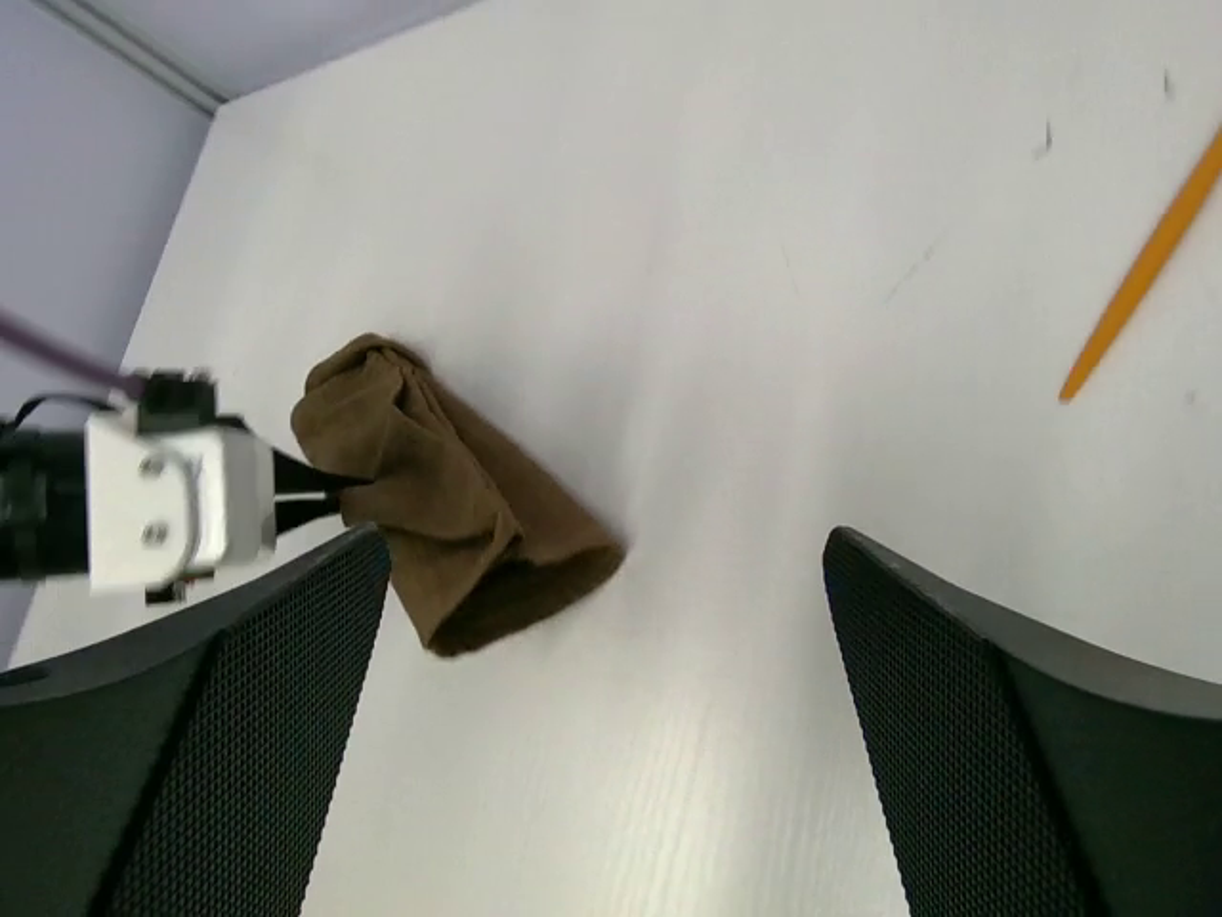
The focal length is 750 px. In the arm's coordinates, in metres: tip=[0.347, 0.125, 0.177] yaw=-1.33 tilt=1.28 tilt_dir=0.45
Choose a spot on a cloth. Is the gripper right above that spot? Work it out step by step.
Cloth: at (493, 549)
Going straight down, the gripper lands at: (858, 628)
Gap right in the picture ≈ -0.144 m
Gap up in the picture ≈ 0.038 m
Picture right, in the arm's axes = (cos(yaw), sin(yaw)) = (cos(-1.33), sin(-1.33)) = (0.238, -0.971)
Picture up, in the arm's axes = (-sin(yaw), cos(yaw)) = (0.971, 0.238)
Move = gap right × picture right + gap up × picture up = -0.144 × (0.238, -0.971) + 0.038 × (0.971, 0.238) = (0.003, 0.149) m
Target = tip + move = (0.347, 0.125) + (0.003, 0.149) = (0.350, 0.274) m
Distance to move = √(0.003² + 0.149²) = 0.149 m
Lined up (within 0.02 m)? 0.149 ≥ 0.02, so no
